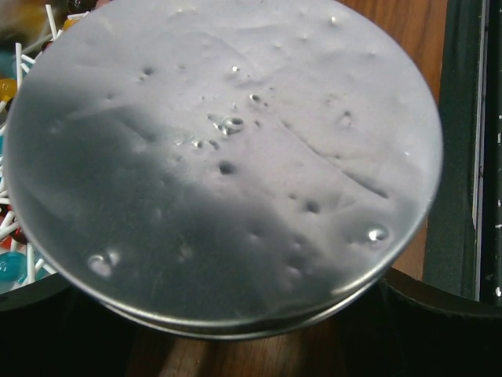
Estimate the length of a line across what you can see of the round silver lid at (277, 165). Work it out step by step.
Physical size ≈ 8.6 cm
Opposite edges: (5, 165), (440, 165)
Size in the image = 440 - 5 = 435 px
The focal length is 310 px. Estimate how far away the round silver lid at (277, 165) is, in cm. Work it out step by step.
Distance from the camera = focal length * physical size / size in the image = 310 * 8.6 / 435 = 6.1 cm
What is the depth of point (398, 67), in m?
0.07
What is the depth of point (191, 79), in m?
0.07
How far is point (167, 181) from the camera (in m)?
0.06
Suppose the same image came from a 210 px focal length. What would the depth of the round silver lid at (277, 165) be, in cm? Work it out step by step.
Distance from the camera = focal length * physical size / size in the image = 210 * 8.6 / 435 = 4.2 cm
